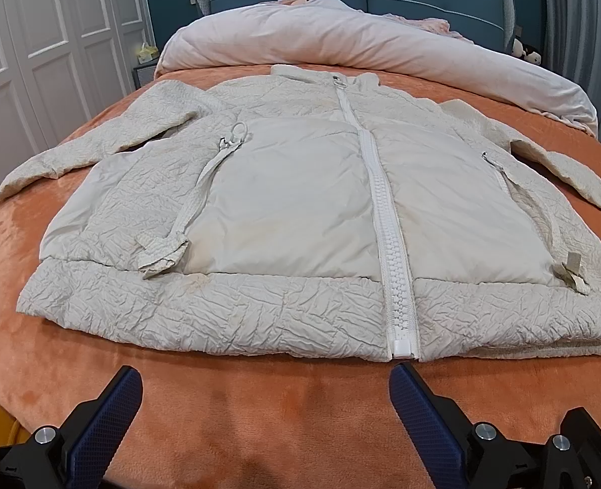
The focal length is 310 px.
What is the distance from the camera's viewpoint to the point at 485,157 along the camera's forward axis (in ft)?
0.962

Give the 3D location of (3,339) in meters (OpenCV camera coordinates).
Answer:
(-0.250, 0.071, 0.163)

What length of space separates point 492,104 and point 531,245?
0.771 m

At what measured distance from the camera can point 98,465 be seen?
56 millimetres

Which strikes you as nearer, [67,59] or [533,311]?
[533,311]

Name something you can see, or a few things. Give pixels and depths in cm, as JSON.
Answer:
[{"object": "cream jacket", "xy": [316, 225], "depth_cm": 20.5}, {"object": "orange blanket", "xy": [245, 426], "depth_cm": 14.3}]

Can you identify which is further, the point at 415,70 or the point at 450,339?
the point at 415,70

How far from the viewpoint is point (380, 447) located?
13.5 centimetres

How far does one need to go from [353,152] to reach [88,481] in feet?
0.914

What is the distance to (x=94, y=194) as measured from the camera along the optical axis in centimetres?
25.1

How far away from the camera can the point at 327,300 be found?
17.0cm

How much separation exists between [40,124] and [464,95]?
5.592 feet

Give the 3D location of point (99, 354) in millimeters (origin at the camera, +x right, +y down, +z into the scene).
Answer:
(-134, 70, 167)

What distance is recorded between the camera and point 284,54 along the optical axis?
0.927 metres

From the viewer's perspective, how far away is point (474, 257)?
186 millimetres

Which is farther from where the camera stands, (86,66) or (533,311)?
(86,66)

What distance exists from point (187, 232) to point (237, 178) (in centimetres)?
6.3

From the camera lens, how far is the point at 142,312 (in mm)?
168
